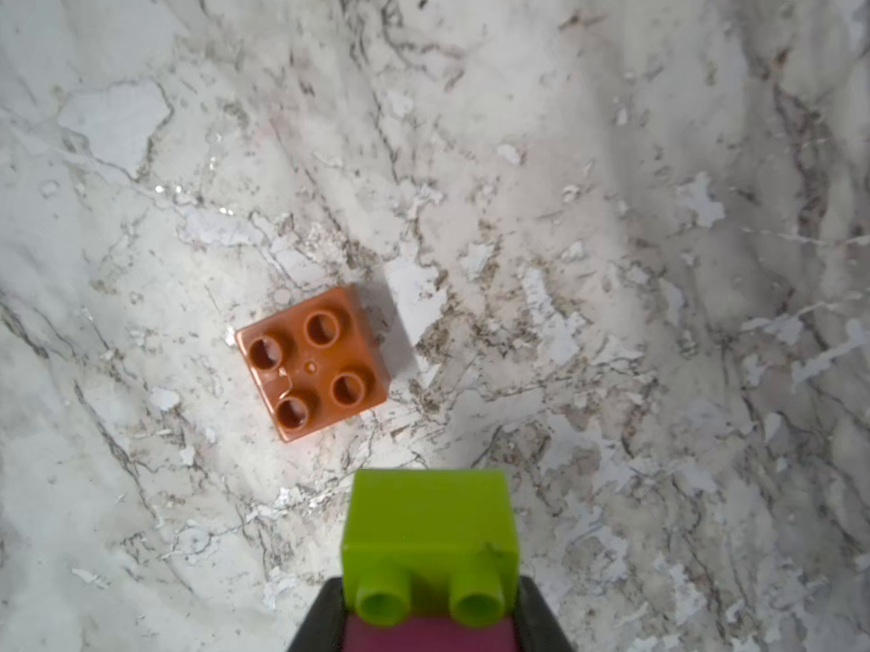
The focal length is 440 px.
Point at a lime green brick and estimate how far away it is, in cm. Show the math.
Pixel: (429, 553)
Endpoints: (341, 548), (518, 548)
Size in the image = 518 - 341 = 177 px
Real size ~ 3.0 cm
Distance from the camera = focal length * real size / size in the image = 440 * 3.0 / 177 = 7.5 cm
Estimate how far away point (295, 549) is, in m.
0.150
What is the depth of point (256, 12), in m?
0.119
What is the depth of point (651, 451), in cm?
14.5
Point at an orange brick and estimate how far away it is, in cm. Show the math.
Pixel: (311, 351)
Endpoints: (292, 306), (342, 419)
Size in the image = sqrt((342 - 292)**2 + (419 - 306)**2) = 124 px
Real size ~ 3.1 cm
Distance from the camera = focal length * real size / size in the image = 440 * 3.1 / 124 = 11.0 cm
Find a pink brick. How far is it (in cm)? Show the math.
Pixel: (429, 649)
Endpoints: (343, 646), (519, 648)
Size in the image = sqrt((519 - 343)**2 + (648 - 646)**2) = 176 px
Real size ~ 3.0 cm
Distance from the camera = focal length * real size / size in the image = 440 * 3.0 / 176 = 7.5 cm
